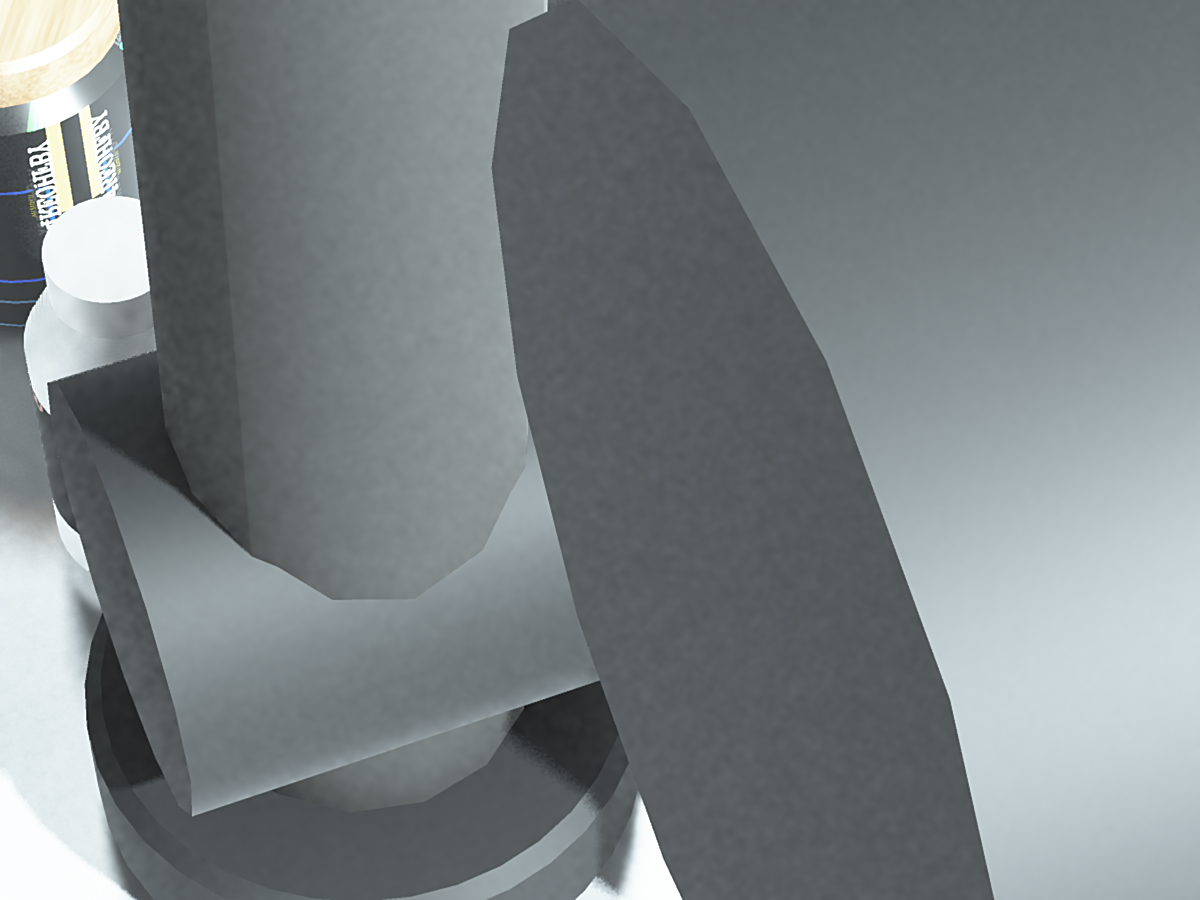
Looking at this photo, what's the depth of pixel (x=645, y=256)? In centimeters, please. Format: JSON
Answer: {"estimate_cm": 26.4}
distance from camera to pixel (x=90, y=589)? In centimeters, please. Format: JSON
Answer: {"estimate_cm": 91.8}
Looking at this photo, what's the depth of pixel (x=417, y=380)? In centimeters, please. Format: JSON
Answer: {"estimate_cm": 70.5}
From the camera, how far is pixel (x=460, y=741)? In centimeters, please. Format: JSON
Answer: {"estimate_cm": 83.5}
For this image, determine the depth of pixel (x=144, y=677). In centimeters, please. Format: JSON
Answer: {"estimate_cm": 80.5}
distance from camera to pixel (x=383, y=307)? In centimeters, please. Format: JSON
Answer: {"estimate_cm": 68.2}
